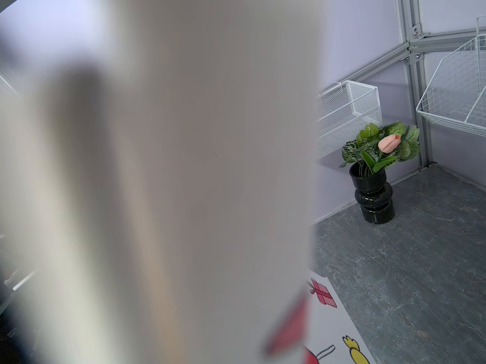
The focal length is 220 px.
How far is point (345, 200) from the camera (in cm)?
81.8
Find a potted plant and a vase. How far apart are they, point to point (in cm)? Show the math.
Potted plant: at (383, 145), depth ≈ 51.5 cm
Vase: at (374, 192), depth ≈ 64.5 cm
Difference in the image plane ≈ 11.5 cm
Depth difference = 64.5 − 51.5 = 13.0 cm
Distance = √(difference in the image plane² + depth difference²) = √(11.5² + 13.0²) = 17.4 cm
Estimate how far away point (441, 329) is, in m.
0.450
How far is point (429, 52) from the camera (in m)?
0.589
